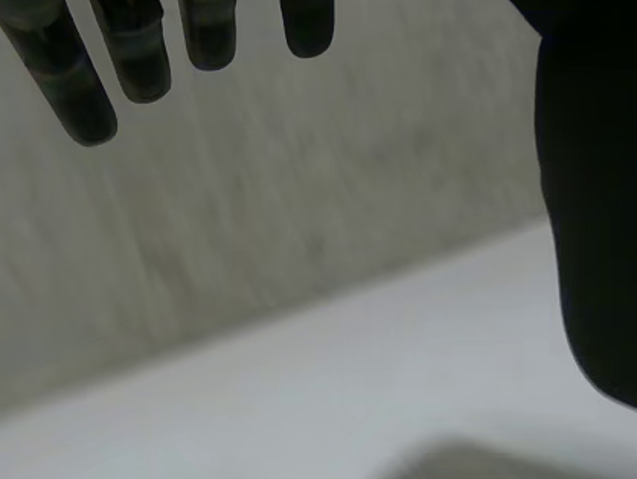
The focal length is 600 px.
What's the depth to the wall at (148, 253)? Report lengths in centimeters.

Approx. 65.0 cm.

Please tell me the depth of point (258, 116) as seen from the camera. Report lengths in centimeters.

Approx. 69.1 cm.

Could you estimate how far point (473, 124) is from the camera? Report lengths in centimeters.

Approx. 81.2 cm.

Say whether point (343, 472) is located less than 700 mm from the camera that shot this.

Yes.

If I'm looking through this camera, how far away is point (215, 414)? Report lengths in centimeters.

Approx. 53.5 cm.

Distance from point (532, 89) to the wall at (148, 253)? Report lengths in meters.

Approx. 0.569 m.

